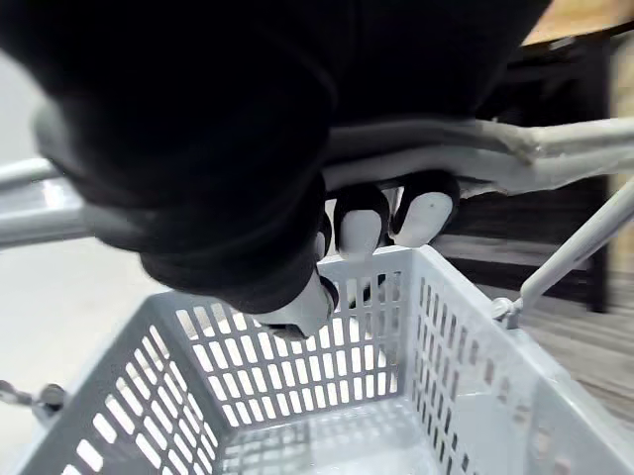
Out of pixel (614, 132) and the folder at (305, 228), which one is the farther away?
not in this picture
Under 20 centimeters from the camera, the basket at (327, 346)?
no
